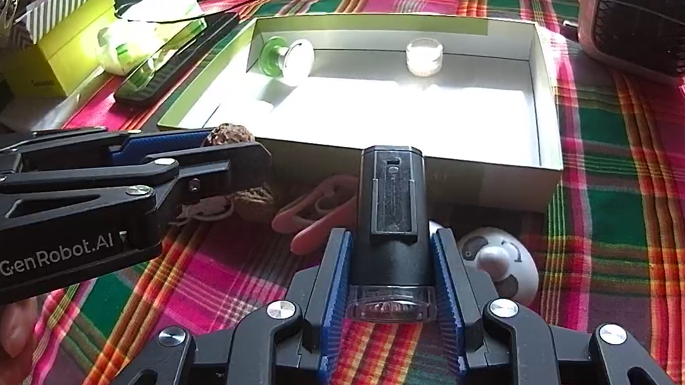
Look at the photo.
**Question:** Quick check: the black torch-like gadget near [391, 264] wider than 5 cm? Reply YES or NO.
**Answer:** NO

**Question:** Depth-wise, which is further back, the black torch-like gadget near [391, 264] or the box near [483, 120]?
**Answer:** the box

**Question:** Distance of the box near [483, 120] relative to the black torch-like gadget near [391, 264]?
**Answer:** 14.9 cm

